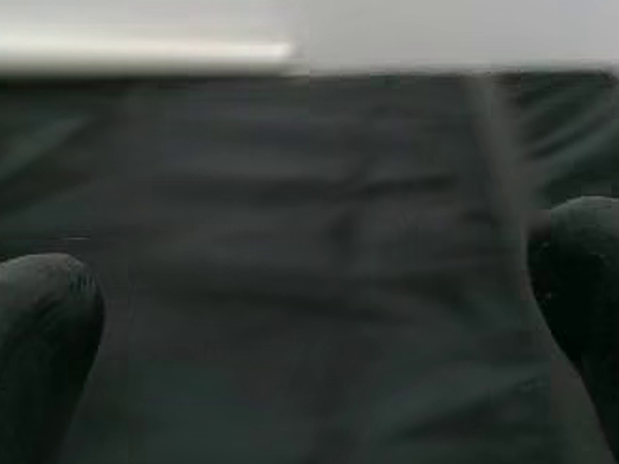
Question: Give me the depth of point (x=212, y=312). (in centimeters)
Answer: 27.4

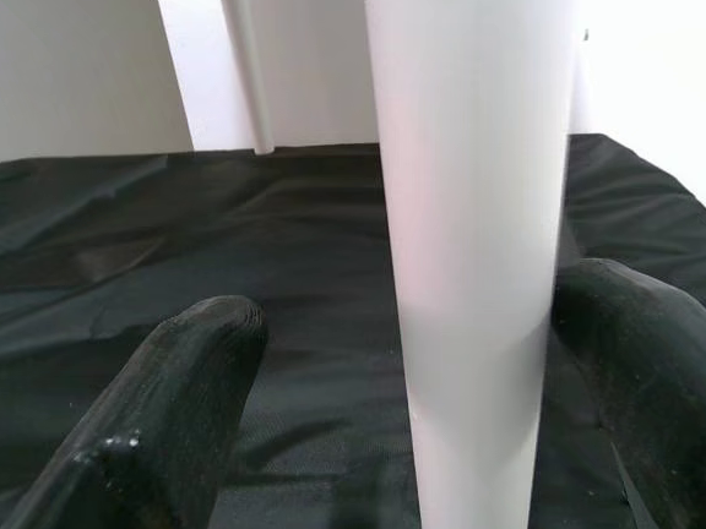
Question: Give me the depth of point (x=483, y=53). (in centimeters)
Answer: 6.7

